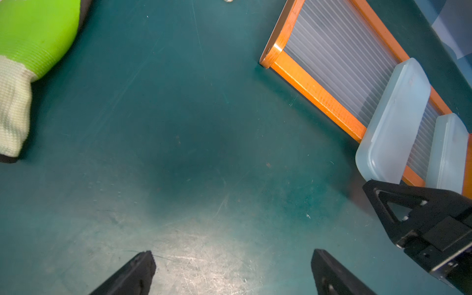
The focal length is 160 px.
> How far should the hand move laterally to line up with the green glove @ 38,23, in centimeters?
left: 14.1cm
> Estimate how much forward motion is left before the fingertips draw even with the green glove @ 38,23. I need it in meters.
~0.087m
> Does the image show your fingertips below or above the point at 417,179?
below
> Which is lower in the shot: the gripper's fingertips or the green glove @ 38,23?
the gripper's fingertips
